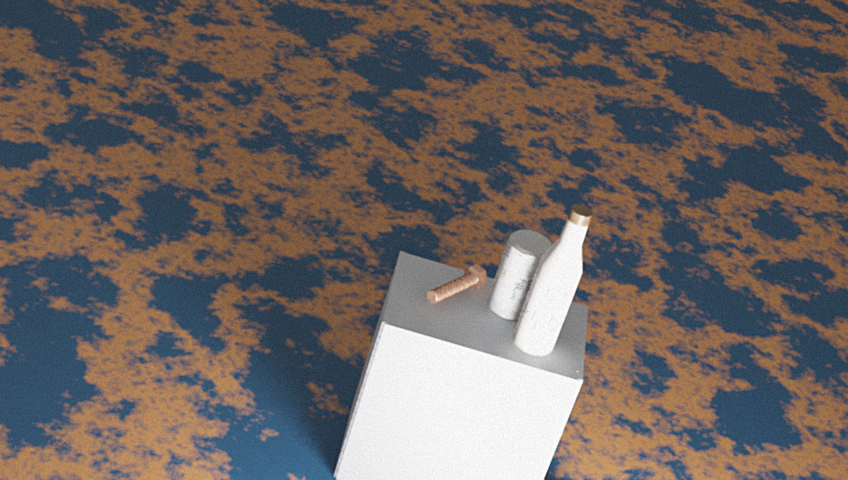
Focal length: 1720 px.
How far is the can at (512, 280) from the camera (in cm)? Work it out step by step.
Physical size ≈ 13.4 cm
Edges: (497, 315), (534, 231)
Size in pixels = √((534 - 497)² + (315 - 231)²) = 92 px
Depth = focal length × physical size / size in pixels = 1720 × 13.4 / 92 = 250.5 cm
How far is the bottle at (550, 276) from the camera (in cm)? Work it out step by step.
Physical size ≈ 5.9 cm
Edges: (536, 271), (576, 286)
Size in pixels = √((576 - 536)² + (286 - 271)²) = 43 px
Depth = focal length × physical size / size in pixels = 1720 × 5.9 / 43 = 236.0 cm
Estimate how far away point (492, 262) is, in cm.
316.3
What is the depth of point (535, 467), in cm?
250.6
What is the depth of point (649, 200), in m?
3.508
